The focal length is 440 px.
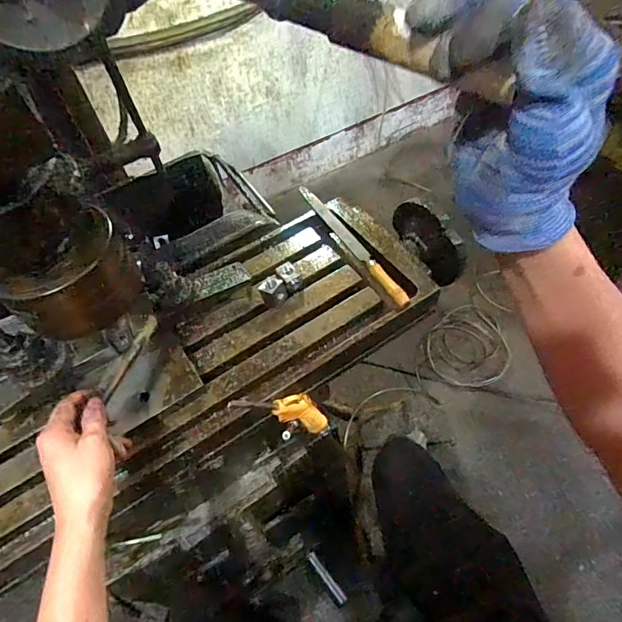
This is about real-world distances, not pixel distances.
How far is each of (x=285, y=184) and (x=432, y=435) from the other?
4.373 feet

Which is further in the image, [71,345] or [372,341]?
[372,341]

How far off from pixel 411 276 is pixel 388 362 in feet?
3.022

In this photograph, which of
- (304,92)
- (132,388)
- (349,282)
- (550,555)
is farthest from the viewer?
(304,92)

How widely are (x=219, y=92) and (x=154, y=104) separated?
24.4 centimetres

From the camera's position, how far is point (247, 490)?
0.623m

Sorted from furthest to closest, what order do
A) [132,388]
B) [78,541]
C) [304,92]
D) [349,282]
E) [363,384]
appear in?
[304,92], [363,384], [349,282], [132,388], [78,541]

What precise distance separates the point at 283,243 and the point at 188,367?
238 millimetres

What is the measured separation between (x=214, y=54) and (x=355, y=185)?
95.3cm

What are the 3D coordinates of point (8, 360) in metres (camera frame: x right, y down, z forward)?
(-0.326, 0.053, 0.471)

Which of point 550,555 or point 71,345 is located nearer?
point 71,345

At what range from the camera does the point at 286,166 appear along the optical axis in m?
1.987

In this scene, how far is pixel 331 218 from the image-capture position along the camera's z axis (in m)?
0.682

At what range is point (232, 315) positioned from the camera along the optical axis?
592mm

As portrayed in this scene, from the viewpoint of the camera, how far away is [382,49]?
0.224m

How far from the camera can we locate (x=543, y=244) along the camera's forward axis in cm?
23.0

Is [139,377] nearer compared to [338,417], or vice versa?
[139,377]

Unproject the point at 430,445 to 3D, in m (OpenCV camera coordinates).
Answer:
(0.317, 0.357, 1.157)

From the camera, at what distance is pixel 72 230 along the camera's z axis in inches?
14.80

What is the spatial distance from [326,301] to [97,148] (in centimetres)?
33.0

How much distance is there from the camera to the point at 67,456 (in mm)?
373

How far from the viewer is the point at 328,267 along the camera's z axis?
2.047 feet

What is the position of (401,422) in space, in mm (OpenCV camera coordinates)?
(252, 311, 1221)
